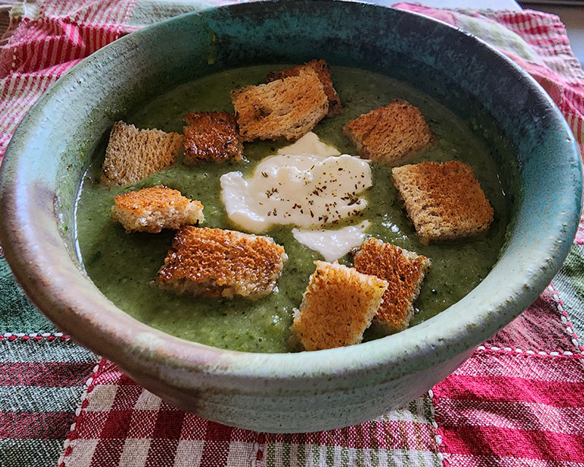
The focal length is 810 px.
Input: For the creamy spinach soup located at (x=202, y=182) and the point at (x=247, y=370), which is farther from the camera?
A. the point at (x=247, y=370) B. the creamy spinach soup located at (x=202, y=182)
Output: B
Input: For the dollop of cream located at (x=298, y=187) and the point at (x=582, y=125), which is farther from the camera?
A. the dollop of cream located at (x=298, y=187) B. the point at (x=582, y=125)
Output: B
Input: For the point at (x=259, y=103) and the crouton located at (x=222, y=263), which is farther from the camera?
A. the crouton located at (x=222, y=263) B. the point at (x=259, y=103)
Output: B
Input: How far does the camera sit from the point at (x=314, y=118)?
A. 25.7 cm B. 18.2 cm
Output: A
